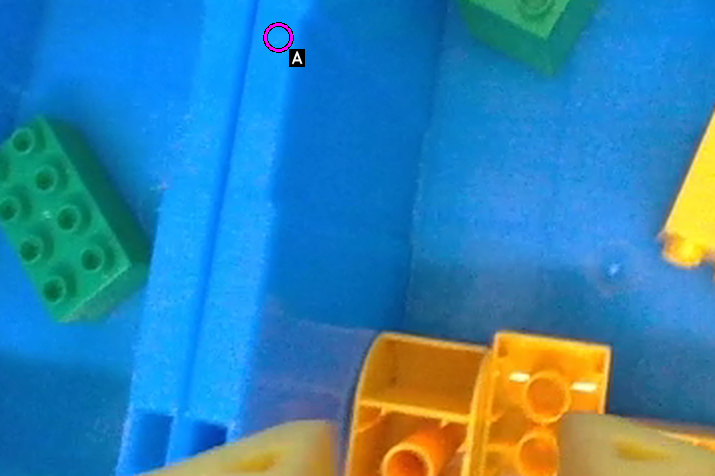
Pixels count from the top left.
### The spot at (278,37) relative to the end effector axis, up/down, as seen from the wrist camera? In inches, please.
Up: 1.1 inches

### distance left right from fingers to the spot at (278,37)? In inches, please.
Left: 1.3 inches

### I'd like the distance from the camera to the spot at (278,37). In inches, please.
Approximately 5.9 inches

